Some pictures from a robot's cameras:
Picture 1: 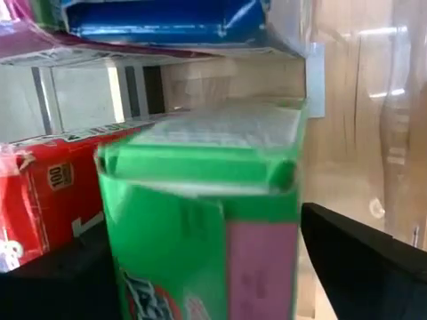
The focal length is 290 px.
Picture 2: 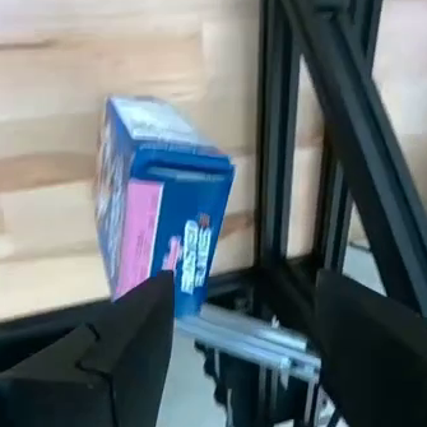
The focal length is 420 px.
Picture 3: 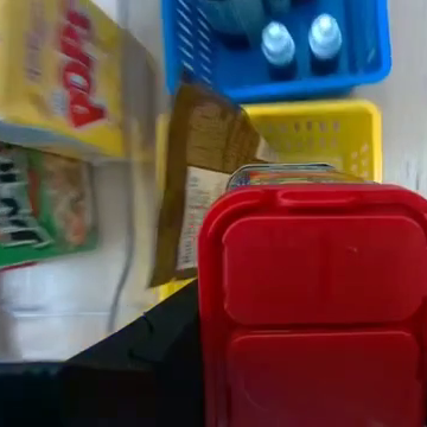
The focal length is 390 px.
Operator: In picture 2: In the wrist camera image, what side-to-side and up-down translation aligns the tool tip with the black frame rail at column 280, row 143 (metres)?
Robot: 0.03 right, 0.01 up
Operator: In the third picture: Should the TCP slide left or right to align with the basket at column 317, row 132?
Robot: right
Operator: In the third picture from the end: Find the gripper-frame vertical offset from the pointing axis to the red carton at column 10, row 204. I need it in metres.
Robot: 0.02 up
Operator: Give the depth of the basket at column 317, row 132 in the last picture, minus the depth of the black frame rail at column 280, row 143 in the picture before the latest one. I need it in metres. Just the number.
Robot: -0.08
